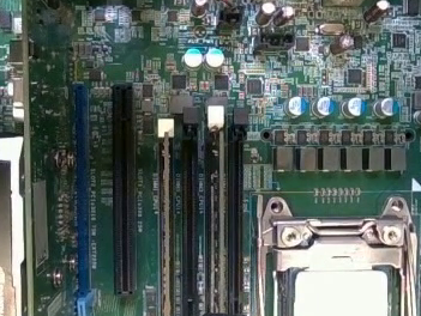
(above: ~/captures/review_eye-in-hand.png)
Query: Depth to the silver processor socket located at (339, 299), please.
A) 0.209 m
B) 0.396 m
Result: A) 0.209 m
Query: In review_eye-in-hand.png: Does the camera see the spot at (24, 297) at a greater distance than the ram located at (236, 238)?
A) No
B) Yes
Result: A) No
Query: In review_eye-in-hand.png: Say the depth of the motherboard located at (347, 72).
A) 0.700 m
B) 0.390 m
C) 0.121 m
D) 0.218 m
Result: D) 0.218 m
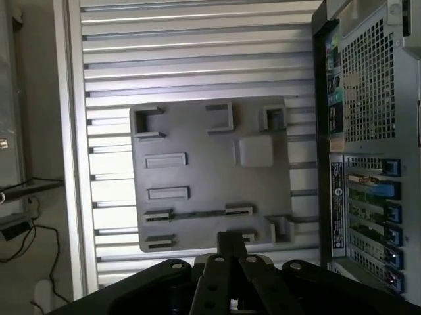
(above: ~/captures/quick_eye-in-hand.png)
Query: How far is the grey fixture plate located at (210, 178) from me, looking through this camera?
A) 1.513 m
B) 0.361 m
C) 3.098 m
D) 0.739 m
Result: B) 0.361 m
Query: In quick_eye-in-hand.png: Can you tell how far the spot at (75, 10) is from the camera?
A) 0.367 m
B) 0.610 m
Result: A) 0.367 m
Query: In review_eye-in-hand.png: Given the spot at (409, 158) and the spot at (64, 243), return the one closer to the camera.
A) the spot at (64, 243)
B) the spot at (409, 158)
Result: A) the spot at (64, 243)
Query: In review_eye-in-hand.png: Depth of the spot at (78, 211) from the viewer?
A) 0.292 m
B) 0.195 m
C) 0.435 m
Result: B) 0.195 m
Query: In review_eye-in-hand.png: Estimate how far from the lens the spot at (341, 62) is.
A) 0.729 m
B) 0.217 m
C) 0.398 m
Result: B) 0.217 m
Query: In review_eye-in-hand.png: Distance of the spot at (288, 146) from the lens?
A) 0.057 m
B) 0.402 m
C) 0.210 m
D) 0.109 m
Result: C) 0.210 m
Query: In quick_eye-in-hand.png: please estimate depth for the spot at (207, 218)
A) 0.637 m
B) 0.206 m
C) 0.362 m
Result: C) 0.362 m
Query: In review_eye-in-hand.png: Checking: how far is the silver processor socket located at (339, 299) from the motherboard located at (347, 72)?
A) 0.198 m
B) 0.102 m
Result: B) 0.102 m
